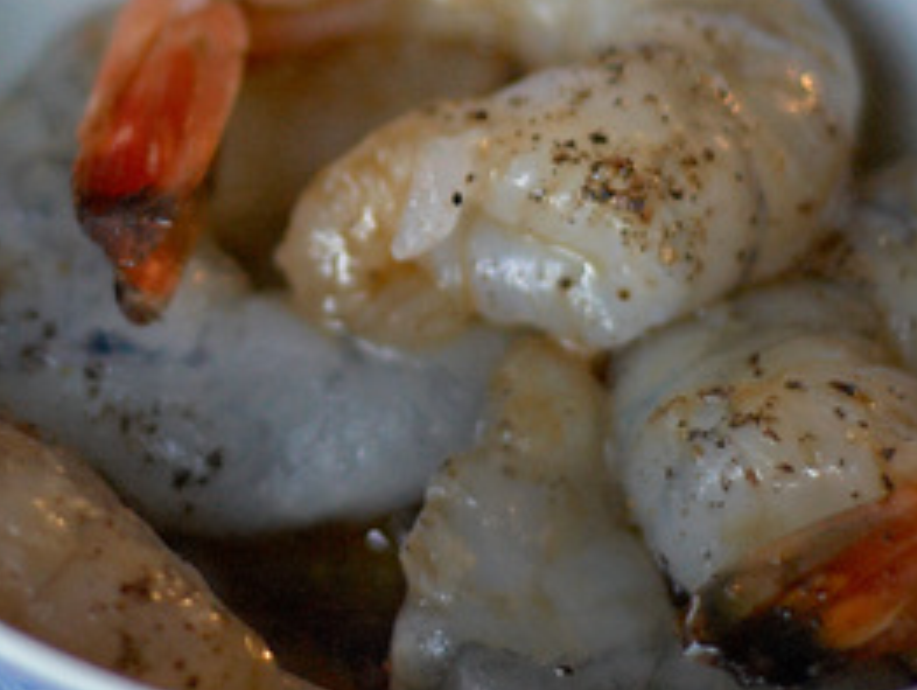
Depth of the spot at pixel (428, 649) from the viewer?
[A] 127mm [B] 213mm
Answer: B
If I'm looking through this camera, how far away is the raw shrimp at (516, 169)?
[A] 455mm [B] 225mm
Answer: B
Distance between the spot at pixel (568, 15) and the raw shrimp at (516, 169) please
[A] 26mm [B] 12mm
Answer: A
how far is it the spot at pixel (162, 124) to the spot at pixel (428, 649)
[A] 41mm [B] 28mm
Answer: A
